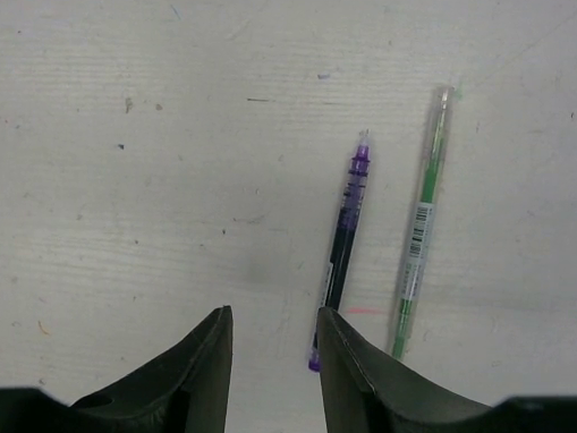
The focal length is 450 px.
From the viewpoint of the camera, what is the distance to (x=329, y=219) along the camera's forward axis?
0.727 feet

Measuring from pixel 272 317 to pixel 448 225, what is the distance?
3.92 inches

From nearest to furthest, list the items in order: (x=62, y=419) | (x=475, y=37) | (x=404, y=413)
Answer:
(x=62, y=419), (x=404, y=413), (x=475, y=37)

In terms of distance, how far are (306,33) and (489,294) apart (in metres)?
0.15

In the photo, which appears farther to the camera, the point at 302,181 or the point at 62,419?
the point at 302,181

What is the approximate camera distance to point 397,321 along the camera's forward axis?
0.740ft

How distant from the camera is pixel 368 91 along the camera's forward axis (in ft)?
0.70

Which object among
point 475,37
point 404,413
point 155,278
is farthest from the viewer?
point 155,278

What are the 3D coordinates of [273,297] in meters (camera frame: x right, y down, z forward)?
(-0.008, 0.042, 0.228)

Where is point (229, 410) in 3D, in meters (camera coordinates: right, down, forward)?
(-0.032, 0.107, 0.237)

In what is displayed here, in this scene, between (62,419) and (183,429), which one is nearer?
(62,419)

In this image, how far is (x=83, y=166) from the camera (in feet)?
0.73

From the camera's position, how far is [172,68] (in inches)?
8.46

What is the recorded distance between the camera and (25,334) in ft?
0.78

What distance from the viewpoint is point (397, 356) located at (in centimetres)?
22.4

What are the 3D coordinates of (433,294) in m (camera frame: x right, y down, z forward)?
(0.073, 0.039, 0.224)

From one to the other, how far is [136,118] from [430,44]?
143 mm

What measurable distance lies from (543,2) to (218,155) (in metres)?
0.16

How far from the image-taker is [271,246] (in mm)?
224

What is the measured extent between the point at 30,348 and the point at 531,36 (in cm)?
29.7

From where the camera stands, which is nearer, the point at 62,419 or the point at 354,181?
the point at 62,419

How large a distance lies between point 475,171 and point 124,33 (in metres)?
0.18

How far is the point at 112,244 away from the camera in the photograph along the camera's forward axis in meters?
0.23
